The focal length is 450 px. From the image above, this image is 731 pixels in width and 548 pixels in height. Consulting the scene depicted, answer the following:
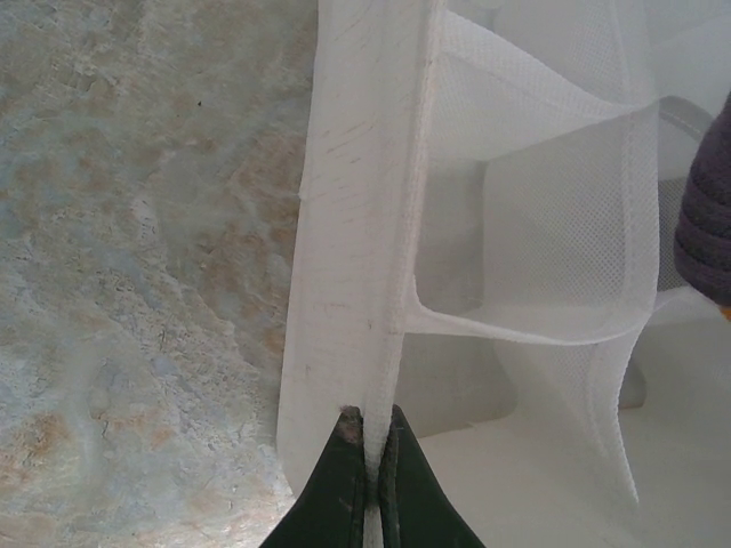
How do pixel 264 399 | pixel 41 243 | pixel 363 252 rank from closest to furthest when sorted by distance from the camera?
pixel 363 252 < pixel 41 243 < pixel 264 399

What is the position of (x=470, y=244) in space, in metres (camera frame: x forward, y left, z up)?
(0.186, -0.044, 0.013)

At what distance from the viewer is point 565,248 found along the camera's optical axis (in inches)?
5.78

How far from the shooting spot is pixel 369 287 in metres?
0.093

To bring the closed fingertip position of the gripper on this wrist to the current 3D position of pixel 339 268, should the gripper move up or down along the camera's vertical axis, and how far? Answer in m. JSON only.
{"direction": "up", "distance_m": 0.035}

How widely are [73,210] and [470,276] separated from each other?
147 millimetres

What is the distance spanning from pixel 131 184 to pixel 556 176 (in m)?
0.144

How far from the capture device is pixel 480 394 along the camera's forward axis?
19.1 centimetres

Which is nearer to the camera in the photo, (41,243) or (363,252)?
(363,252)

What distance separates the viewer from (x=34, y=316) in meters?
0.142

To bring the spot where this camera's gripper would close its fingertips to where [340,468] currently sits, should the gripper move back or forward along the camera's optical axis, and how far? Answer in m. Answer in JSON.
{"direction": "back", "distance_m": 0.028}

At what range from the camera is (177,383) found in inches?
6.20

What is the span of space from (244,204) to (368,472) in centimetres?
11.6

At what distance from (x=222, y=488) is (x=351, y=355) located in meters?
0.101

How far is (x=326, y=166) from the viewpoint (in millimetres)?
124

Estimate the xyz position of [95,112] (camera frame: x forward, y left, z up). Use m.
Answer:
(0.148, 0.090, 0.055)

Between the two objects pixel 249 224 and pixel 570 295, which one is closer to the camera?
pixel 570 295

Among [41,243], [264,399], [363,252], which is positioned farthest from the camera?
[264,399]

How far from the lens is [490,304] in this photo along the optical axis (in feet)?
0.590

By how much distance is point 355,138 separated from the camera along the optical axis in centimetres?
10.8

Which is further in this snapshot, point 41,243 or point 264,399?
point 264,399

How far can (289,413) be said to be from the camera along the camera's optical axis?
0.493ft

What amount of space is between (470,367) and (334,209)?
0.107 meters

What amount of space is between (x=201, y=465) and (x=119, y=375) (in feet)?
0.143

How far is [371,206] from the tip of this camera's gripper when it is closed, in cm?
4.8

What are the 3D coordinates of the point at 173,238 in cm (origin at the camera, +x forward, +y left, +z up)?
(15.7, 6.7, 1.3)

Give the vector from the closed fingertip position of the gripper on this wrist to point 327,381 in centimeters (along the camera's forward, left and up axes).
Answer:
(1.6, 1.1, 0.7)
